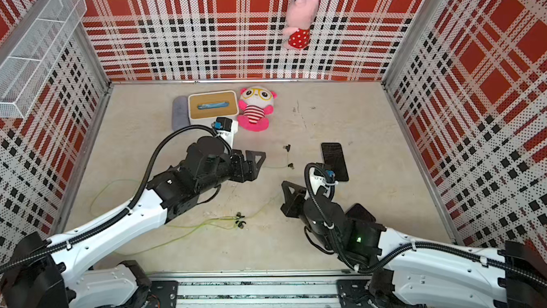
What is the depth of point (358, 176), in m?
0.97
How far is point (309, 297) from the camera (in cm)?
75.9
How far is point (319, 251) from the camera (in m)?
0.66
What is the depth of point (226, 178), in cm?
65.6
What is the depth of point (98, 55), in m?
1.16
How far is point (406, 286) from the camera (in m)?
0.60
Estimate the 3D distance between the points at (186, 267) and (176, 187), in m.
0.37
